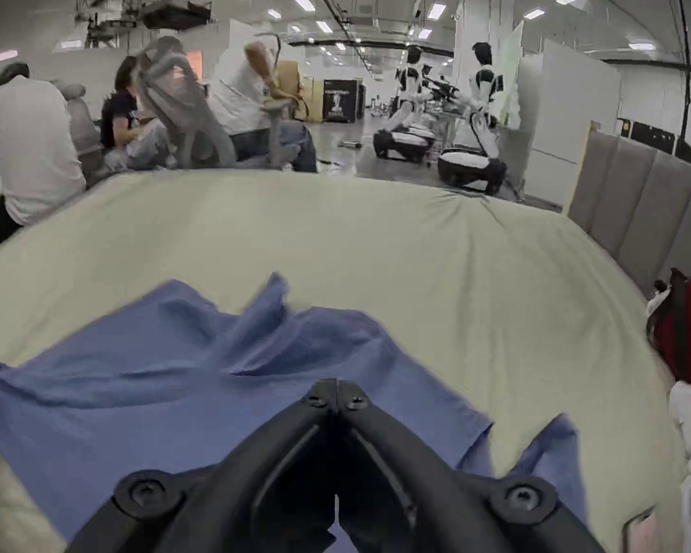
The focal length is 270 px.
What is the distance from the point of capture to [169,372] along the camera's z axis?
24.0 cm

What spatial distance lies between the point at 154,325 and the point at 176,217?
0.38 meters

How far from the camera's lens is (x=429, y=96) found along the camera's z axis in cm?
268.7

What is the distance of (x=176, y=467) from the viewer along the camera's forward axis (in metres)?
0.17

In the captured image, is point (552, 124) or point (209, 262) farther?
point (552, 124)

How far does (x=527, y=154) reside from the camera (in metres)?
2.21

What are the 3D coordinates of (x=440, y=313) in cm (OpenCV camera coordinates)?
(13.2, 5.3, 36.3)

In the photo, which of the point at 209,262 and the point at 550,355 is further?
the point at 209,262

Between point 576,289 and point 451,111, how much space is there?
128.78 inches

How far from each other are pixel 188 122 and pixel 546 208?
306.7 cm

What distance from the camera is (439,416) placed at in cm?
23.3

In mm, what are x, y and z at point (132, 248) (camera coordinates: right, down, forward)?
(-435, -52, 443)

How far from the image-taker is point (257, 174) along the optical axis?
2.823 feet

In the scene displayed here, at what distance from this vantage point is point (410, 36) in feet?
16.55

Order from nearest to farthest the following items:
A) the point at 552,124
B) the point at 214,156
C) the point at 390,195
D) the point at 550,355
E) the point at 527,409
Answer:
the point at 527,409 → the point at 550,355 → the point at 390,195 → the point at 214,156 → the point at 552,124

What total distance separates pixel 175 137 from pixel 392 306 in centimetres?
104.9

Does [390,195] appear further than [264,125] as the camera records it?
No

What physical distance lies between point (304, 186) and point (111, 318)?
61.3 centimetres

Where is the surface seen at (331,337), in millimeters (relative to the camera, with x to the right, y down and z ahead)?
(-15, 66, 289)

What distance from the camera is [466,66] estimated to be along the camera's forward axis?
12.716ft

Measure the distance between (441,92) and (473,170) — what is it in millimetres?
890

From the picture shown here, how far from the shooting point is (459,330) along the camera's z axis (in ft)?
1.12

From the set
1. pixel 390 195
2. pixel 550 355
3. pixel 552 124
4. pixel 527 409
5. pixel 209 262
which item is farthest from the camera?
pixel 552 124
